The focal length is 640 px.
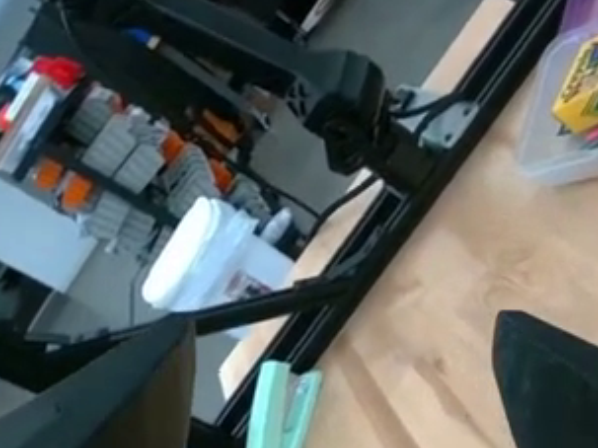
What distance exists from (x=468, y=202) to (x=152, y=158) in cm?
226.3

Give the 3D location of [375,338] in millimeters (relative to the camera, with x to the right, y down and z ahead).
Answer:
(71, 106, 594)

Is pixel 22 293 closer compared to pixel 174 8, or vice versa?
pixel 174 8

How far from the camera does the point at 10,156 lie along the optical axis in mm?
2452

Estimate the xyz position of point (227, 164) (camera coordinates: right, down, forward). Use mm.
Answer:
(-390, -321, 3472)

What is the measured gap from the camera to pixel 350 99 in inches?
22.14

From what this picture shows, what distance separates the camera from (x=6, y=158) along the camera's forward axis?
2.451 m

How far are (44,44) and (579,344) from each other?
190.06 inches

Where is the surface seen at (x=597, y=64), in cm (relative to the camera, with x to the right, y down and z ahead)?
(21.9, -11.8, 47.4)

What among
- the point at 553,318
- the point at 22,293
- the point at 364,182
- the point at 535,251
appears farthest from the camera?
the point at 22,293

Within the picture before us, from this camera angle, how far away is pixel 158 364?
0.276 ft

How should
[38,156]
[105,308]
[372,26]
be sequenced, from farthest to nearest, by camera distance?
[105,308] → [372,26] → [38,156]

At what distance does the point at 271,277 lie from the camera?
7.717 ft

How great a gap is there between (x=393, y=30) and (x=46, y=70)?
5.692ft

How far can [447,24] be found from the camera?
284.9 cm

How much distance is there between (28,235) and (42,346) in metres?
5.107

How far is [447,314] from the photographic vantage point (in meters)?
0.529

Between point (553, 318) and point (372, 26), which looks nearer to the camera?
point (553, 318)

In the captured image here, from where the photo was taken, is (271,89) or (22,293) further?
(22,293)

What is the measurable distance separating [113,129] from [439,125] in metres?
2.247

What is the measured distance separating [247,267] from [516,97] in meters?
1.744

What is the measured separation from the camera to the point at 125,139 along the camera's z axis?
266.6cm

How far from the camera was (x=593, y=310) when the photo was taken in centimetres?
41.5
